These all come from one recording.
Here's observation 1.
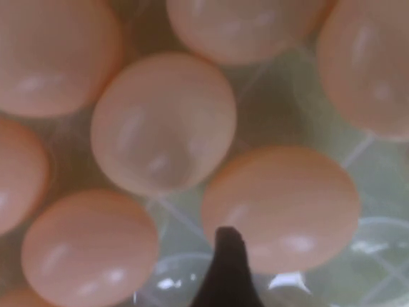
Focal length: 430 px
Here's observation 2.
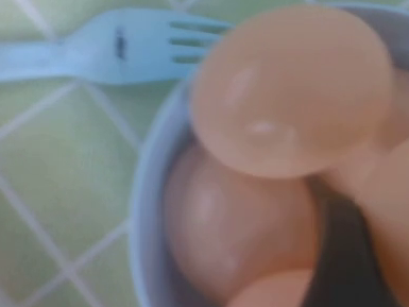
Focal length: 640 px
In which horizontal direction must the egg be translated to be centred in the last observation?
left
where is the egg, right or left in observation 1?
right
